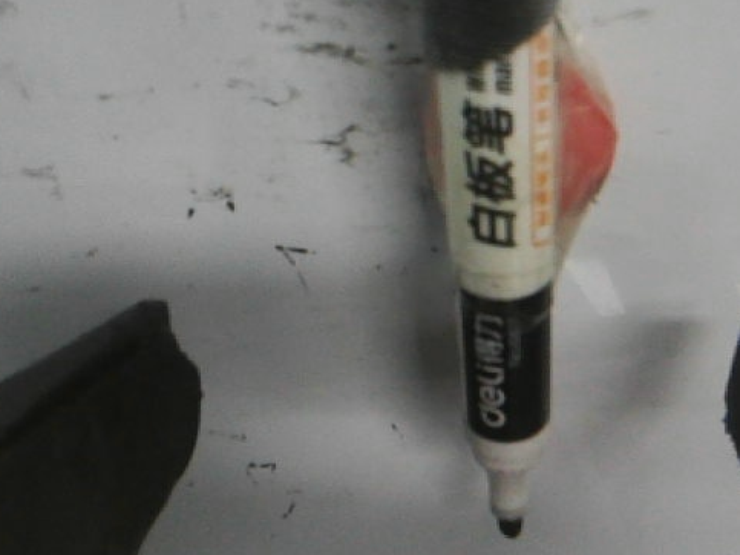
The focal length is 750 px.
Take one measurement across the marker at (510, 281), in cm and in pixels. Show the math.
Physical size ≈ 1.3 cm
Opposite edges: (459, 285), (553, 279)
Apparent size = √((553 - 459)² + (285 - 279)²) = 94 px
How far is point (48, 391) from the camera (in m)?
0.075
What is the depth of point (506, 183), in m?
0.097
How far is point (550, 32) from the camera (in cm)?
9.1
